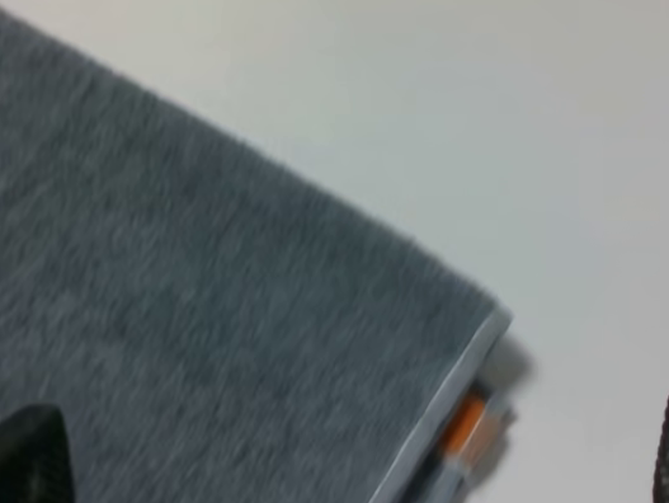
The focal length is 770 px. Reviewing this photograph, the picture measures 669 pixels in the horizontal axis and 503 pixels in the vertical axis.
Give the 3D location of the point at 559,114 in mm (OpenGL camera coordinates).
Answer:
(76, 46, -263)

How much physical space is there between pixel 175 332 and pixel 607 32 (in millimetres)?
182

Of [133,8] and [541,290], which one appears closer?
[541,290]

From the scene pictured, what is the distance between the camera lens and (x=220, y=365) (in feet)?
0.696

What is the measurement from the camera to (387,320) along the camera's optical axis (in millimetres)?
216

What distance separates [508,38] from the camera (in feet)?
0.893

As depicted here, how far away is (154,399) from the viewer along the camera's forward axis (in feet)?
0.690

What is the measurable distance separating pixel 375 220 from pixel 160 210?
0.062 m

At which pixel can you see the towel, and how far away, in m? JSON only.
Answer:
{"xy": [159, 334], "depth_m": 0.215}

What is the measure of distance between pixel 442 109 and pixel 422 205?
36 millimetres

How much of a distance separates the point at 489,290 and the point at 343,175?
0.195 feet

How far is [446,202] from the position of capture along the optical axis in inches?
9.88

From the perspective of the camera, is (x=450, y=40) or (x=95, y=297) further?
(x=450, y=40)

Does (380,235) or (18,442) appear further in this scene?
(380,235)

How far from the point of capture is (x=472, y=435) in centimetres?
21.5

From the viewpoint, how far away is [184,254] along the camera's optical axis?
0.727ft

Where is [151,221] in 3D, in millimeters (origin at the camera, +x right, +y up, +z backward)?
(-53, 9, -225)

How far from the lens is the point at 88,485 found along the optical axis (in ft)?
0.669
